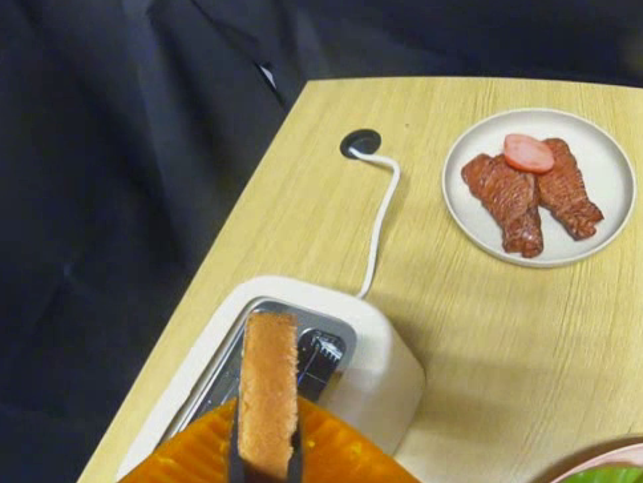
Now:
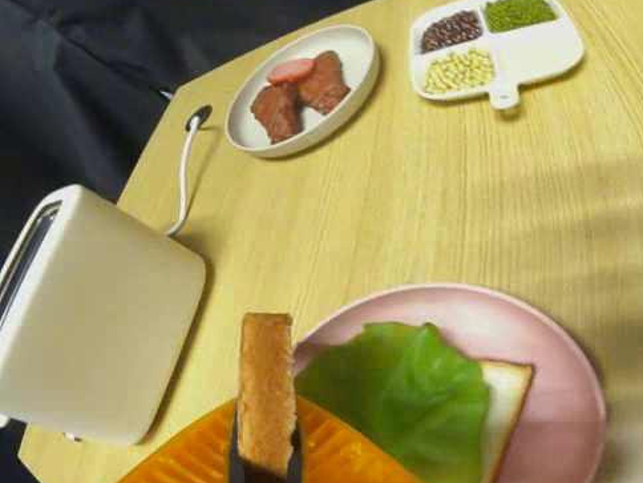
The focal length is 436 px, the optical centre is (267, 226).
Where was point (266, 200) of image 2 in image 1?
[493, 308]
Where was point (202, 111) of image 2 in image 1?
[363, 135]
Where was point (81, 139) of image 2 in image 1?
[157, 98]
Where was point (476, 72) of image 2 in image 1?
out of view
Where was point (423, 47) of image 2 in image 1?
out of view
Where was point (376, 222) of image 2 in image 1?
[613, 375]
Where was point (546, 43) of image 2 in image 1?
out of view
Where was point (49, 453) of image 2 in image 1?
out of view
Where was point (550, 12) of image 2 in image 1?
out of view
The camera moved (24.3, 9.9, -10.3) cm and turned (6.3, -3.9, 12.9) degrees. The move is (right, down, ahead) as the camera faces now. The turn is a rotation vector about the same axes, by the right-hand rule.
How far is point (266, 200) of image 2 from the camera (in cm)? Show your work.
In image 1: (493, 308)
Lens distortion: too large to triangulate
Depth by eye ~ 42.5 cm
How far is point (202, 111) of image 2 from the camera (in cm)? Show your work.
In image 1: (363, 135)
Lens distortion: too large to triangulate
Depth by eye ~ 65.9 cm
